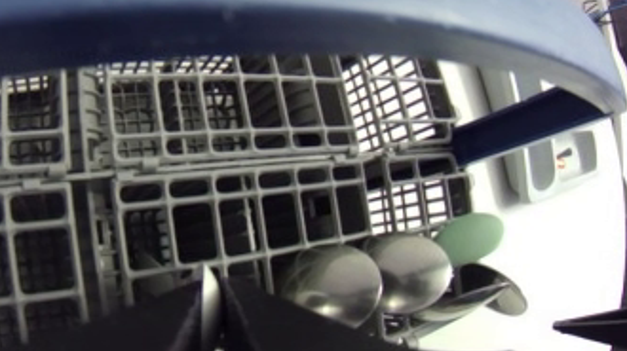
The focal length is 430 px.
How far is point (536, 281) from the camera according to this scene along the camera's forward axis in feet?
1.46

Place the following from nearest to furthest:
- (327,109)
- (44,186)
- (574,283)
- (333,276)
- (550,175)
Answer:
(44,186)
(333,276)
(327,109)
(550,175)
(574,283)

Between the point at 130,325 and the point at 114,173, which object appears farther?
the point at 114,173

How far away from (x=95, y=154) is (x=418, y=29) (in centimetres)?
9.8

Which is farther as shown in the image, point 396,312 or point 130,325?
point 396,312

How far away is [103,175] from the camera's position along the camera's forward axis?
10.6 cm

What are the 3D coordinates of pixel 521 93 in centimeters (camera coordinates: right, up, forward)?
(25.3, 9.4, 46.8)

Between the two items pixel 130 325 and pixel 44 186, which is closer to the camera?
pixel 130 325

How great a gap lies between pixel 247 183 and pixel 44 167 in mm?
62

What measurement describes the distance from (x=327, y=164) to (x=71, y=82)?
0.287 feet

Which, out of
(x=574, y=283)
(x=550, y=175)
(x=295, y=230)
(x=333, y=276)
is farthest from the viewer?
(x=574, y=283)

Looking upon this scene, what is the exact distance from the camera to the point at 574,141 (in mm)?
570

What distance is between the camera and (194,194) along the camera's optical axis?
0.428ft

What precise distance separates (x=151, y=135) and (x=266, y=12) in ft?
0.32

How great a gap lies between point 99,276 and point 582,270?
0.64 meters

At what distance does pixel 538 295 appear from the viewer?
1.460ft

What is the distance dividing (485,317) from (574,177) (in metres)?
0.25

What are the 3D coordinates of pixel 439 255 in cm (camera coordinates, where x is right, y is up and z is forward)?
(4.3, -2.6, 13.9)

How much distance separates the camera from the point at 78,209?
10.3 centimetres

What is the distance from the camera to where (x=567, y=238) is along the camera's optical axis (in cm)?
51.2

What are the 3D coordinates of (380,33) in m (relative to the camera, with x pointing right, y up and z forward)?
(0.006, 0.012, 0.036)

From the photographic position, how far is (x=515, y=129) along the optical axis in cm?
16.2

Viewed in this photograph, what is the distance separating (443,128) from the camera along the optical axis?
7.56 inches
